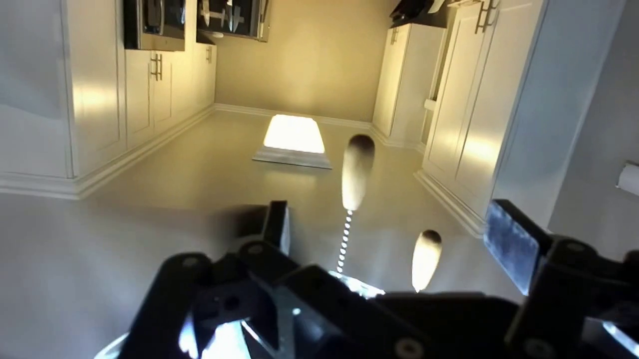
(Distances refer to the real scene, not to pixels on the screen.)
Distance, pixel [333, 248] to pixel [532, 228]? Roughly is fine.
roughly 1.3 meters
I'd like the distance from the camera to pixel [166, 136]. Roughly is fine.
Somewhere near 2.5 meters.
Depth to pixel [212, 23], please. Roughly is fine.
Roughly 3.1 meters from the viewpoint.
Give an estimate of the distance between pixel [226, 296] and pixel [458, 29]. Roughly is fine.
Looks like 2.5 meters.
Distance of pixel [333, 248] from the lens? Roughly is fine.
Pixel [333, 248] sits about 1.4 meters away.
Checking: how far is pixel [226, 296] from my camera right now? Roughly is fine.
It's about 0.1 meters away.
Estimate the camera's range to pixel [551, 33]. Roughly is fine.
It's about 1.5 meters away.
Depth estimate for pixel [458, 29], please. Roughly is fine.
The camera is 2.2 meters from pixel [458, 29].
